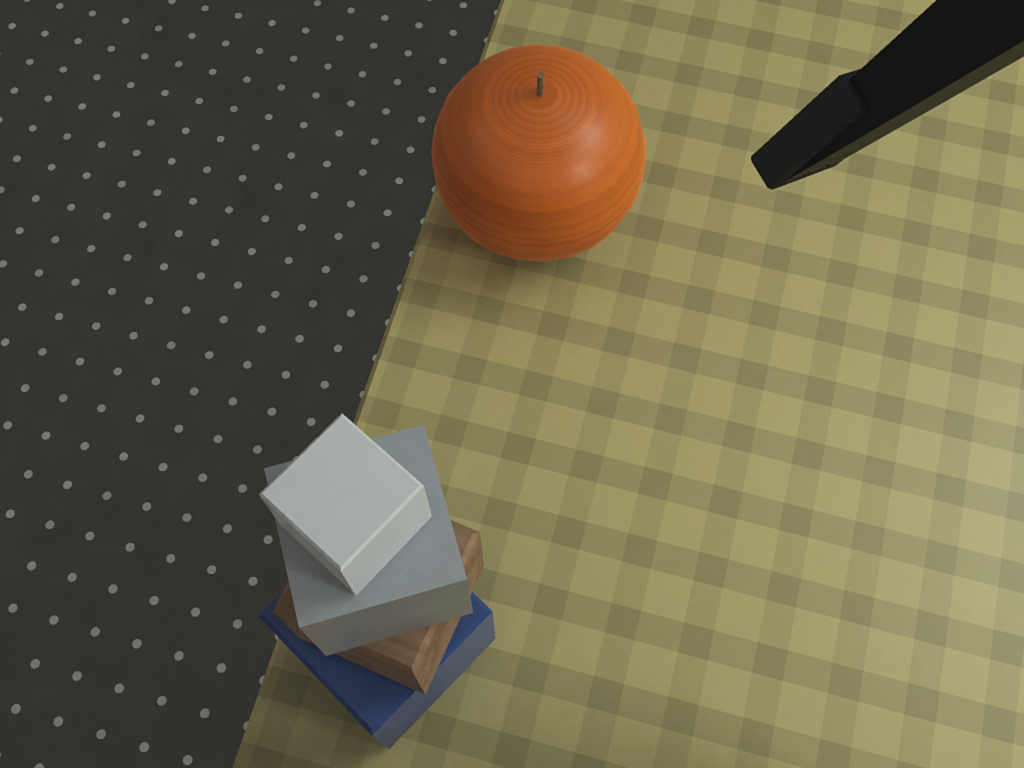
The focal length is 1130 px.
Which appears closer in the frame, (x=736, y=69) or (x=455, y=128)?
(x=455, y=128)

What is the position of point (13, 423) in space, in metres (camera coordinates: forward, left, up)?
(1.273, 0.560, -0.044)

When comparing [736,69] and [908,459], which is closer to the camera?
[908,459]

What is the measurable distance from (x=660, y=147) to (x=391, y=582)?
254 millimetres

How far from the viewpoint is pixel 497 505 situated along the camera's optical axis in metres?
0.39

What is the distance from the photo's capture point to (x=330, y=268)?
134.7 cm

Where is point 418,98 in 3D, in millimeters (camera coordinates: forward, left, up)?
(1440, 119, 363)

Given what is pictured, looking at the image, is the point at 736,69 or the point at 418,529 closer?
the point at 418,529

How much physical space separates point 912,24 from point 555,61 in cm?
24.9

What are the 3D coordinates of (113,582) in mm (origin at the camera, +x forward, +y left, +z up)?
(1203, 423, -211)

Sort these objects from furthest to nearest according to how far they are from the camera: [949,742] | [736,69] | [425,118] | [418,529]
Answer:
[425,118] → [736,69] → [949,742] → [418,529]

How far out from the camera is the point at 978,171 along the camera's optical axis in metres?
0.44

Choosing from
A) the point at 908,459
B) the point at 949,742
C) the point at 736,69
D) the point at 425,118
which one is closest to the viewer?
the point at 949,742

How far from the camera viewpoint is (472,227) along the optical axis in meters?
0.39

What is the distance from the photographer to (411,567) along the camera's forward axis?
25.5cm

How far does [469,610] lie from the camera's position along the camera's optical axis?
11.23 inches

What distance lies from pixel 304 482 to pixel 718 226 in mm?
246

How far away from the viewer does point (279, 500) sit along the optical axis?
23.6 cm

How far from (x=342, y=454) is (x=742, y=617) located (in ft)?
0.62

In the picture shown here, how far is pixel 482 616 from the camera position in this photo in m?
0.33

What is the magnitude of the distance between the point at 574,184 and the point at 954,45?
0.781ft

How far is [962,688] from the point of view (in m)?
0.37

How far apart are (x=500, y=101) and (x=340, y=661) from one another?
0.18m
